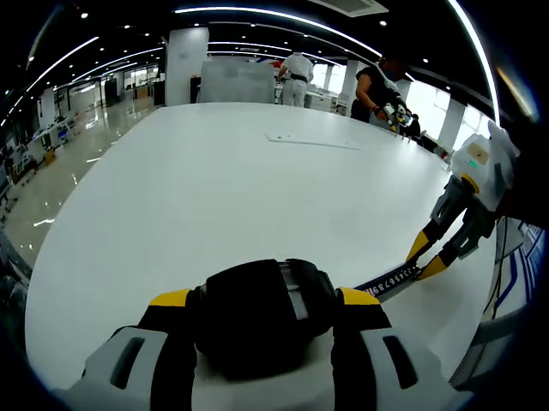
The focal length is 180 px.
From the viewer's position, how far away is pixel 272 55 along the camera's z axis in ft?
15.275

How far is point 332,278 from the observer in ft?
0.585

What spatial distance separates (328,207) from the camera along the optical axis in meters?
0.269

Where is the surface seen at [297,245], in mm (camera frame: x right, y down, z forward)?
(31, 42, 208)

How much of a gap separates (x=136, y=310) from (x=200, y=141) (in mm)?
389

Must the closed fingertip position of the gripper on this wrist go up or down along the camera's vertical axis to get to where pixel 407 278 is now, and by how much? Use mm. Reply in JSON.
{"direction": "down", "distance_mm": 27}

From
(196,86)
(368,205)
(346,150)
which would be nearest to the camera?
(368,205)

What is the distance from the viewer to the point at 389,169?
18.34 inches

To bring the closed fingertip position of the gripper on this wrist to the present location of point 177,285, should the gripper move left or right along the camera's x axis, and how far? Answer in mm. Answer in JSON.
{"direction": "left", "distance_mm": 93}

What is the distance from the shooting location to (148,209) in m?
0.215

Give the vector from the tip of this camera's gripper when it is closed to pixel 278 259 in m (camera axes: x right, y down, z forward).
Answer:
(0.005, -0.005, 0.075)

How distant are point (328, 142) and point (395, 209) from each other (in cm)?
30.9

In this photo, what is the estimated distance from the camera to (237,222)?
0.223 metres

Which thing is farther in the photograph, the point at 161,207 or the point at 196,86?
the point at 196,86

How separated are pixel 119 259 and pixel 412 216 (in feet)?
1.605

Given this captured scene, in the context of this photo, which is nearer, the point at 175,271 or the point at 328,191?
the point at 175,271

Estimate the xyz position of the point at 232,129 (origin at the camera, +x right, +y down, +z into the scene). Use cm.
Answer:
(-11.1, -23.3, 49.0)

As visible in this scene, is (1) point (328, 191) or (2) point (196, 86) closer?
(1) point (328, 191)

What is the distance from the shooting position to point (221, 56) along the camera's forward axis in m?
4.352

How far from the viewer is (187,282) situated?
153 millimetres

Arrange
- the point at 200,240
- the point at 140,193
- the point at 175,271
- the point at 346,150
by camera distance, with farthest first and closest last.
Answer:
the point at 346,150 → the point at 140,193 → the point at 200,240 → the point at 175,271

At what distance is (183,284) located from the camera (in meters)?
0.150

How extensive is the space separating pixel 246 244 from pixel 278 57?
278.76 inches

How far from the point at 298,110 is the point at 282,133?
53.8 centimetres

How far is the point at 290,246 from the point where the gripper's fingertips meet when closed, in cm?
9.4

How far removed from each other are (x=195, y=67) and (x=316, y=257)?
217.65 inches

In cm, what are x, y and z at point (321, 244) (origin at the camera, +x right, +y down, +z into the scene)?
(6.2, 4.3, 21.3)
